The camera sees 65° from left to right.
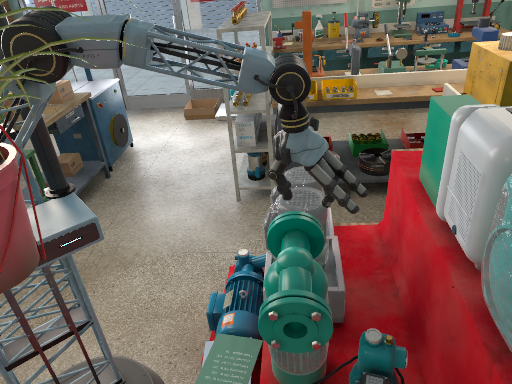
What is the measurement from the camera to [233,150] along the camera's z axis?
10.358ft

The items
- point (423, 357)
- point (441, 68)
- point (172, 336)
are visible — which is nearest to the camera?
point (423, 357)

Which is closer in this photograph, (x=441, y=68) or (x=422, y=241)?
(x=422, y=241)

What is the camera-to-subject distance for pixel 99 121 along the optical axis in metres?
3.854

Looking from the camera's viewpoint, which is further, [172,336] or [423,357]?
[172,336]

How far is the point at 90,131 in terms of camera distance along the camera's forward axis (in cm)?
388.1

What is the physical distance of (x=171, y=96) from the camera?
5695mm

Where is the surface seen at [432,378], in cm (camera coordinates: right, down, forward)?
(50.5, 53.3, 114.4)

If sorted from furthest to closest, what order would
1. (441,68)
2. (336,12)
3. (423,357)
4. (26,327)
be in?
1. (336,12)
2. (441,68)
3. (26,327)
4. (423,357)

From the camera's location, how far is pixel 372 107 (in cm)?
290.2

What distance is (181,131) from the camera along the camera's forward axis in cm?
493.8

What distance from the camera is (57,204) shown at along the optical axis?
3.881ft

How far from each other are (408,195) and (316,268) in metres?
0.558

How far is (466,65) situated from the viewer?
9.902 feet

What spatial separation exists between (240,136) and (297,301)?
7.939 ft

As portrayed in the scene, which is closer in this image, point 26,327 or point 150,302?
point 26,327

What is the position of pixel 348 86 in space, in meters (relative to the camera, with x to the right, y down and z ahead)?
(0.683, -0.779, 2.951)

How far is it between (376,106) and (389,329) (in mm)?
1949

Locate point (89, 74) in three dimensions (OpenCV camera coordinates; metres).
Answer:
(-1.758, -1.240, 4.220)

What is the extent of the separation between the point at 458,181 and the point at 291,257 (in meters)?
0.470

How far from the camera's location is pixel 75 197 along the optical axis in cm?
121.1

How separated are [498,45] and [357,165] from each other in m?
1.346

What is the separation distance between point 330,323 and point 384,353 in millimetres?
258
